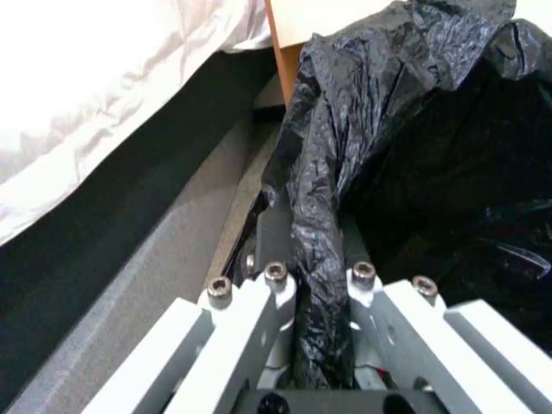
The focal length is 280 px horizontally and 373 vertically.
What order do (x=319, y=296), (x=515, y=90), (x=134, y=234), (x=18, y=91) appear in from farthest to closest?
1. (x=134, y=234)
2. (x=18, y=91)
3. (x=515, y=90)
4. (x=319, y=296)

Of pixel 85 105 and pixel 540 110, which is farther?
pixel 85 105

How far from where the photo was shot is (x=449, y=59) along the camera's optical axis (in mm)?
127

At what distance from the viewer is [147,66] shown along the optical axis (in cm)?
36.9

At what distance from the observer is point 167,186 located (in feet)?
1.56

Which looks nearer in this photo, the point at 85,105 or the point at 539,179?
the point at 539,179

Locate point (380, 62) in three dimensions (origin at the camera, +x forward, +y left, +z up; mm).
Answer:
(120, -45, 47)

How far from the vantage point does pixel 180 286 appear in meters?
0.53

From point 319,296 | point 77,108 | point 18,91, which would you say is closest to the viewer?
point 319,296

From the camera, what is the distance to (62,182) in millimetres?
299

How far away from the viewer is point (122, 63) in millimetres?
338

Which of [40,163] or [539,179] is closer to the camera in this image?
[539,179]

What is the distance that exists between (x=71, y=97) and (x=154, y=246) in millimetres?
217

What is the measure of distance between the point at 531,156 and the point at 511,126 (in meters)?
0.02

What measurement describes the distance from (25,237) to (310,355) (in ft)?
1.12

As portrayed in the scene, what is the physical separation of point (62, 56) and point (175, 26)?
0.15 metres

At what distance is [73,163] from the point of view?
308 millimetres

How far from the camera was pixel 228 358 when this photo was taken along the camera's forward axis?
67mm

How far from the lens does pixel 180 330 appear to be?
0.07 m

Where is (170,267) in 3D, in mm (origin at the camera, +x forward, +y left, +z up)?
(501, 188, -82)

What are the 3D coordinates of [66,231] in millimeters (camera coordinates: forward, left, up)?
(330, 249, -22)

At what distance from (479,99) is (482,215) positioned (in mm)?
59

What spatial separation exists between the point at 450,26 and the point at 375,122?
5.6 cm
